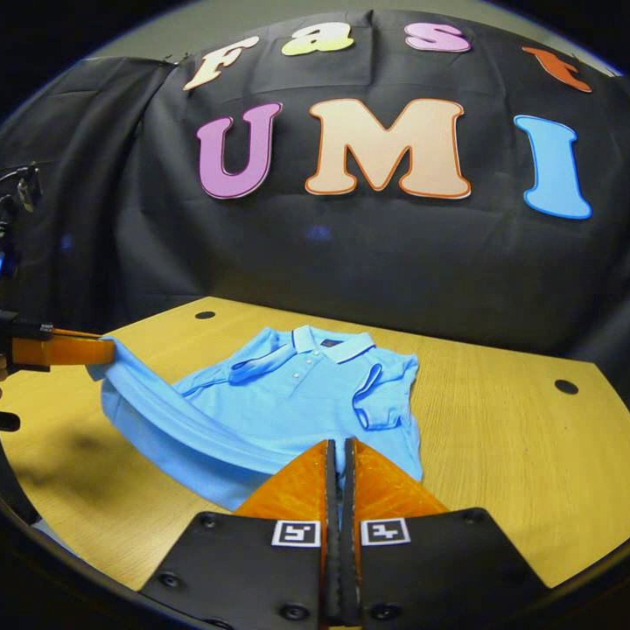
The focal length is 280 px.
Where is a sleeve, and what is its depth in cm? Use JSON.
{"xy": [381, 399], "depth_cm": 36.9}
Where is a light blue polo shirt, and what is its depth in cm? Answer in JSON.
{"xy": [308, 388], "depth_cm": 40.8}
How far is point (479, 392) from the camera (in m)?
0.401
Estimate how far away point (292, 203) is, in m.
0.590
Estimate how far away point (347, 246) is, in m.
0.604
